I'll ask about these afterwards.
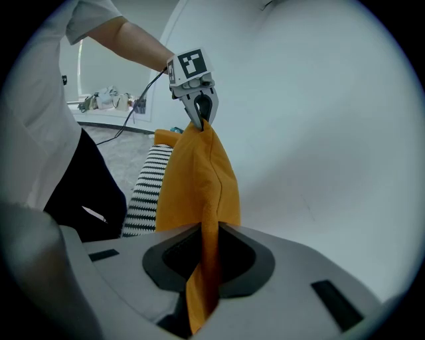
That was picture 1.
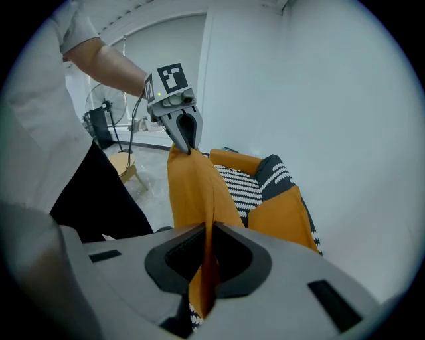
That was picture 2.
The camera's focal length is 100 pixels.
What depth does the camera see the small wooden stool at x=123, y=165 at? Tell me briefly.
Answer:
Roughly 78.3 centimeters.
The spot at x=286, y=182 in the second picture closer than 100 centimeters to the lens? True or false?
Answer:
True
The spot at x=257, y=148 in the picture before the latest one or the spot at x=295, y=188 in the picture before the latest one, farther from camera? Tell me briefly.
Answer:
That would be the spot at x=257, y=148 in the picture before the latest one.
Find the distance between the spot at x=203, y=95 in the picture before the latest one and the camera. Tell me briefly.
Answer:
Somewhere near 21.6 centimeters.
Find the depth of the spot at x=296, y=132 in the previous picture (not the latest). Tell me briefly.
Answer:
32.5 centimeters from the camera.
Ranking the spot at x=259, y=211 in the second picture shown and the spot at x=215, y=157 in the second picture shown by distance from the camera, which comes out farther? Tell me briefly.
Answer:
Looks like the spot at x=215, y=157 in the second picture shown.
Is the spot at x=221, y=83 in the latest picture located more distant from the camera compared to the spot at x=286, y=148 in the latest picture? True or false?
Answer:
True
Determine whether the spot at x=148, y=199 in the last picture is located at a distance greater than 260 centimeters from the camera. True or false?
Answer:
False
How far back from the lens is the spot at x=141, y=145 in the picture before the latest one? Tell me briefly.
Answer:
144.0 centimeters from the camera.
